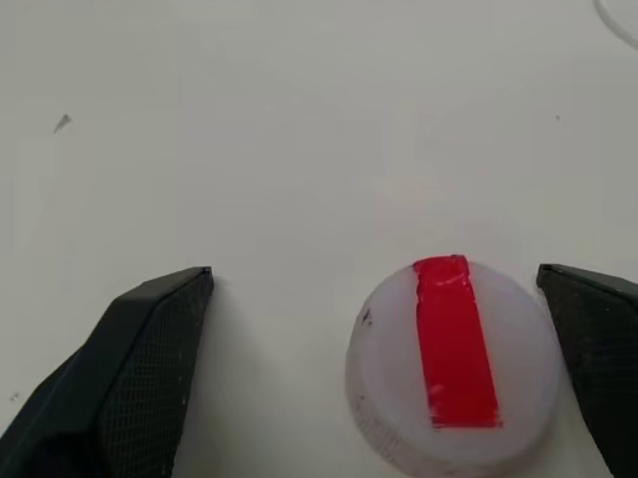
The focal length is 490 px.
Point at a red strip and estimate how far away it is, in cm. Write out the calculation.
Location: (460, 385)
Endpoints: (437, 258), (467, 426)
Size in pixels = sqrt((467 - 437)**2 + (426 - 258)**2) = 171 px
Real size ~ 2.9 cm
Depth = focal length * real size / size in pixels = 490 * 2.9 / 171 = 8.3 cm
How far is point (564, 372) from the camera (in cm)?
8.7
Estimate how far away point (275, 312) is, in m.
0.10
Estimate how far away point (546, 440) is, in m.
0.09
